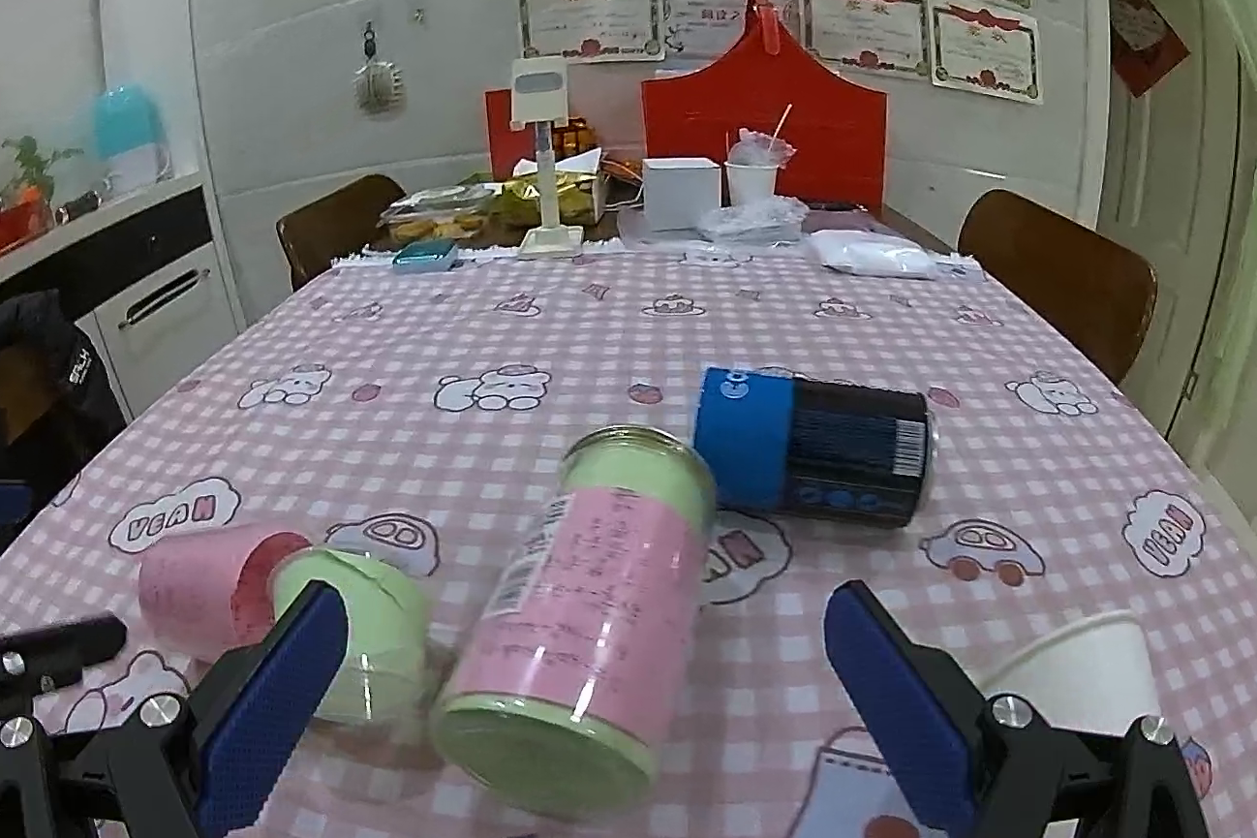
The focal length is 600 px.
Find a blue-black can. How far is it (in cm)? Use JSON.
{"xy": [792, 446], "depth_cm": 24.6}
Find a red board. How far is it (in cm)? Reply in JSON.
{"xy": [836, 126], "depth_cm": 83.6}
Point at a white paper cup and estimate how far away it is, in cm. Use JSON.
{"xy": [750, 183], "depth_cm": 73.2}
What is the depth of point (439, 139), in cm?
112.5
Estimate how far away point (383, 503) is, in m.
0.309
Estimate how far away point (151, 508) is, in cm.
31.0
